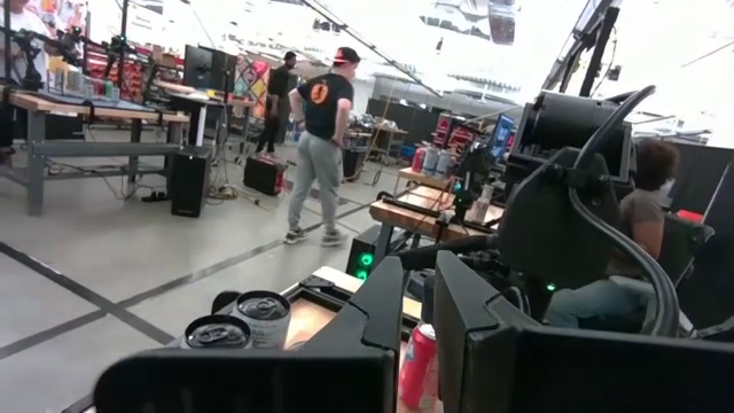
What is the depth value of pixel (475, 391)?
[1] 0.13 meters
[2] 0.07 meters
2
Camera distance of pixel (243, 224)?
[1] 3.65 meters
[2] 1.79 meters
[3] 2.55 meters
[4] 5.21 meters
1
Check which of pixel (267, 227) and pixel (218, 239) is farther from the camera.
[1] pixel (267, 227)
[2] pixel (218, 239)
1
